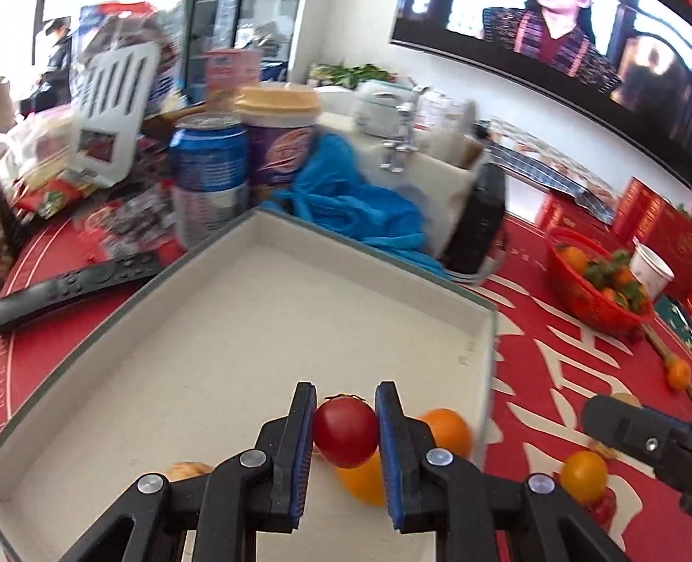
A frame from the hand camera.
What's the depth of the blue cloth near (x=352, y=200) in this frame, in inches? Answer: It's about 11.2 inches away.
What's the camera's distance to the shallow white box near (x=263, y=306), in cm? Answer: Estimated at 23.5 centimetres.
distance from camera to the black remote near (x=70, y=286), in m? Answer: About 0.192 metres from the camera.
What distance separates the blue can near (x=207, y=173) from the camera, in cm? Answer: 22.7 centimetres, roughly.
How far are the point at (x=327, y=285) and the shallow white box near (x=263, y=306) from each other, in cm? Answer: About 5.5 centimetres, straight-line.
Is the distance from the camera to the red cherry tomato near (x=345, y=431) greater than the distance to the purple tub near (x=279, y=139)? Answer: No
